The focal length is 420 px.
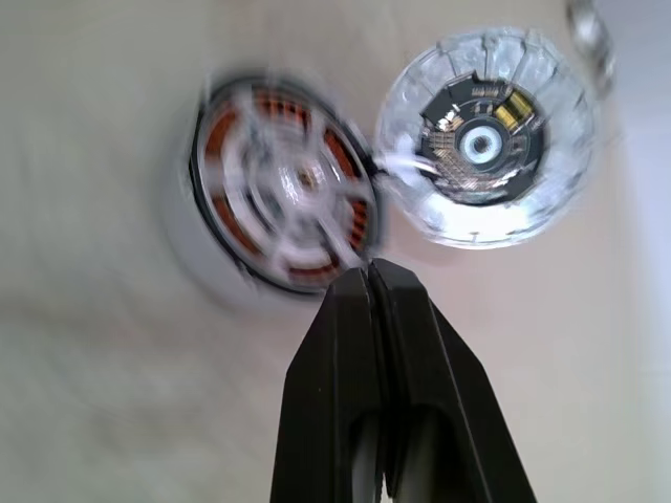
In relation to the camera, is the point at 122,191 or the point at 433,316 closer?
the point at 433,316

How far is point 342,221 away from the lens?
162 mm

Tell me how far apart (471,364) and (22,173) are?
0.133 meters

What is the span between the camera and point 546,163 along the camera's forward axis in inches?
6.58

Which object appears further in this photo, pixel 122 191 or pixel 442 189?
pixel 442 189

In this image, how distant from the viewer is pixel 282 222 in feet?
0.473

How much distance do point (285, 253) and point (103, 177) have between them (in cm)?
6.4

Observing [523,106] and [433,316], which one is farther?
[523,106]

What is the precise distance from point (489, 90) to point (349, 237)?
3.23 inches

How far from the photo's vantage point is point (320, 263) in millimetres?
150

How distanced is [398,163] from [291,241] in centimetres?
6.2

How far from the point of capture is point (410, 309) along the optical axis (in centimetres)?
7.1

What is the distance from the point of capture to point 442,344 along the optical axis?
66 mm

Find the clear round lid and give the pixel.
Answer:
[484, 136]

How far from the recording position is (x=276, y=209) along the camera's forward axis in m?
0.144

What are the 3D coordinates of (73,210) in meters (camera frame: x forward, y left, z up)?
(0.127, 0.080, 0.013)

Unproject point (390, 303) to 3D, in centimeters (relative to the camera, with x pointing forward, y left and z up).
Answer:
(7.3, -1.1, -0.9)

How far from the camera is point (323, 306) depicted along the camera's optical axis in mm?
77
